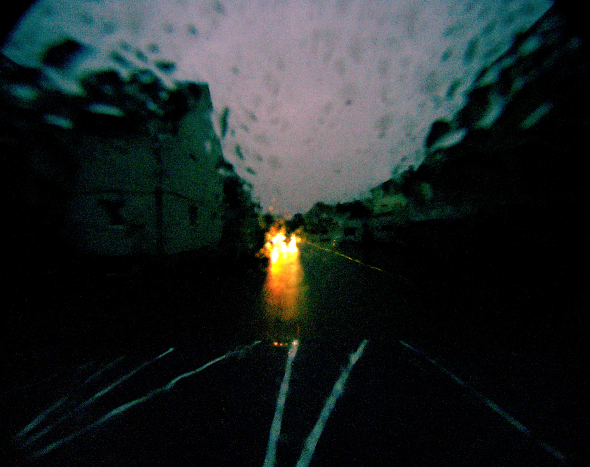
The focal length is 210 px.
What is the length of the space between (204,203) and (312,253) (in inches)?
362

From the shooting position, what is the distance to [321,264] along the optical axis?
11297mm

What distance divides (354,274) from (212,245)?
10.2 m

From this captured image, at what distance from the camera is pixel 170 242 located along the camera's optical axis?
9.09 meters

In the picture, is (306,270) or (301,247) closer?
(306,270)

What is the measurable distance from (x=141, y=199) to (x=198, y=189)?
11.0 ft

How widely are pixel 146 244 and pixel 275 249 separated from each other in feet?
48.0

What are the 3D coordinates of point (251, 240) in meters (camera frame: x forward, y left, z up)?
(10.51, 2.28, -0.22)

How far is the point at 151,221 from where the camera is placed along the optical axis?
898 cm

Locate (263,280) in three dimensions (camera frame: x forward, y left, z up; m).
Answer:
(7.68, 1.19, -1.65)

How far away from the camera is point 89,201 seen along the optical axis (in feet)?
28.8

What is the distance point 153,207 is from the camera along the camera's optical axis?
8.98 metres

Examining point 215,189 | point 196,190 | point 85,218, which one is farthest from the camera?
point 215,189

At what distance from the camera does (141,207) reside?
8.95 meters

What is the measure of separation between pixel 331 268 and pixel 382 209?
108ft

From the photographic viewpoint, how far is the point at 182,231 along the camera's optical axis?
1006cm

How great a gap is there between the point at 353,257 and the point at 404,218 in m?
9.38

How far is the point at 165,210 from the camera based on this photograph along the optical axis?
29.6 ft

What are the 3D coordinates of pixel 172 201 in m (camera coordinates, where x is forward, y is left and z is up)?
(9.26, 5.51, 1.54)

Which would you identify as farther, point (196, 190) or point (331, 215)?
point (331, 215)

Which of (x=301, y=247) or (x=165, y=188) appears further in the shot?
(x=301, y=247)

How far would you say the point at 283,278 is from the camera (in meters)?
7.82

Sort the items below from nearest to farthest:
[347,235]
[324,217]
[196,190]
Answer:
[196,190] → [347,235] → [324,217]
